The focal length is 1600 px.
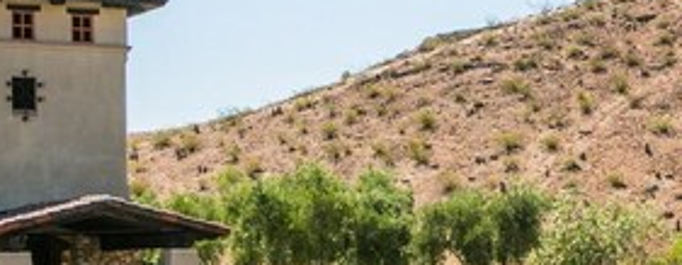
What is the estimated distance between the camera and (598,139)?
75076 millimetres

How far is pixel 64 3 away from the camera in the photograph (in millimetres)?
42744

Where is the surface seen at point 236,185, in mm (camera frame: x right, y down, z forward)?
(-3128, 1613, 48859)

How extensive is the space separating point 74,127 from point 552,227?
56.5 feet

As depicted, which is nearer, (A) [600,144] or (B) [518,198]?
(B) [518,198]

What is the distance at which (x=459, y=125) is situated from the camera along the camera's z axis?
79.4 meters

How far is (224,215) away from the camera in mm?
46986

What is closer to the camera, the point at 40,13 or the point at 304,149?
the point at 40,13

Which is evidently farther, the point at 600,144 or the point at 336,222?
the point at 600,144

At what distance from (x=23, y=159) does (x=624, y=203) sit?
3184 centimetres

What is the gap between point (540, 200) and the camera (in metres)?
44.3

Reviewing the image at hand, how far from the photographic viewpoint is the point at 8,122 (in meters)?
42.0

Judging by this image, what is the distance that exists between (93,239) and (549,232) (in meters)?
16.2

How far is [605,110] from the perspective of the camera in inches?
3104

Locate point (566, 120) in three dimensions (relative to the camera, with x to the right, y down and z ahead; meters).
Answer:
(11.06, -0.60, 78.20)

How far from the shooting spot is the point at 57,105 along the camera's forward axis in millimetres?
42661

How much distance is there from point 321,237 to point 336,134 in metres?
38.4

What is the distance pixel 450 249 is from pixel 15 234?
12473 mm

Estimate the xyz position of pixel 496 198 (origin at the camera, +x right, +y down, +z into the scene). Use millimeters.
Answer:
(4341, 1835, 44738)

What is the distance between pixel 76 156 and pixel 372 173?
8826 mm

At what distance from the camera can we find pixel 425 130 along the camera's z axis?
7940 centimetres
